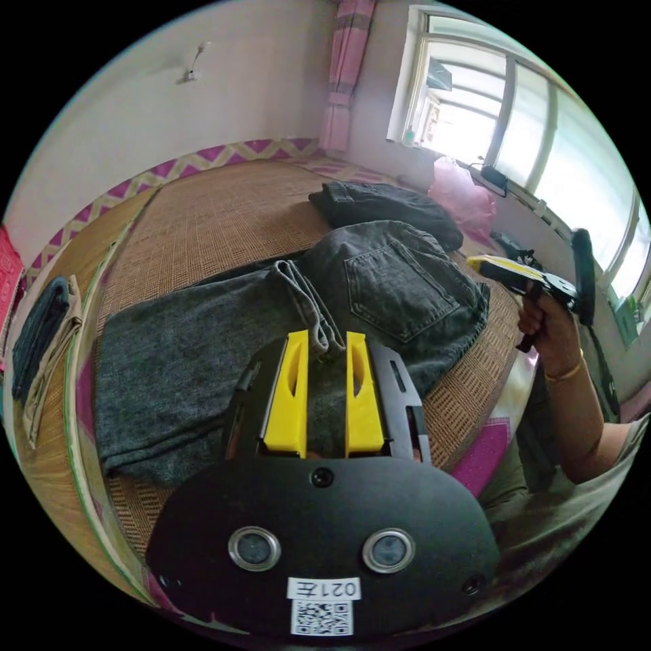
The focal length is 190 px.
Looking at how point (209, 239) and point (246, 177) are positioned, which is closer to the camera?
point (209, 239)

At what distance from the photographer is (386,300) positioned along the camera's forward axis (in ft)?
0.824

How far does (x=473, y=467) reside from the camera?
0.166 metres

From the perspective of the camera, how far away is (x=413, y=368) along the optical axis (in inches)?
8.56

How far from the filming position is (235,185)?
0.664 metres

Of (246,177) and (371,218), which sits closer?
(371,218)

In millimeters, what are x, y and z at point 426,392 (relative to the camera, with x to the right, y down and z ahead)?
(119, 74, 210)

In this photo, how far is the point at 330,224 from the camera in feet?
1.500

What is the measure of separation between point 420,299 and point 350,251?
132 millimetres

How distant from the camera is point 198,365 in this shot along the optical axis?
19.1 centimetres

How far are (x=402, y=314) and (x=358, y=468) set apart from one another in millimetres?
222

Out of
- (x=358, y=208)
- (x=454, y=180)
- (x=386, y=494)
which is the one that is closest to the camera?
(x=386, y=494)

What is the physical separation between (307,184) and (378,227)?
0.593 metres

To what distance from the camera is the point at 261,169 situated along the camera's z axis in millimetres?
892

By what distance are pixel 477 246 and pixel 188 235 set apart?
3.178ft

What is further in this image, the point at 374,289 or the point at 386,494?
the point at 374,289

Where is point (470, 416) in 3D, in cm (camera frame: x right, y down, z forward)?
(19.6, 11.6, 20.7)

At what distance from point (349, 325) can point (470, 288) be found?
0.243m

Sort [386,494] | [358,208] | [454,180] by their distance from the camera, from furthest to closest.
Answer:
1. [454,180]
2. [358,208]
3. [386,494]

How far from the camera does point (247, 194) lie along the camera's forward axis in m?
0.578

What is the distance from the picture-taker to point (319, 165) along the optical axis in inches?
39.90

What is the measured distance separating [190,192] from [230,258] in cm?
76.8

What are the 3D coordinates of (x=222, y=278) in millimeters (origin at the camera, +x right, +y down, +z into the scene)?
(-188, -95, 301)
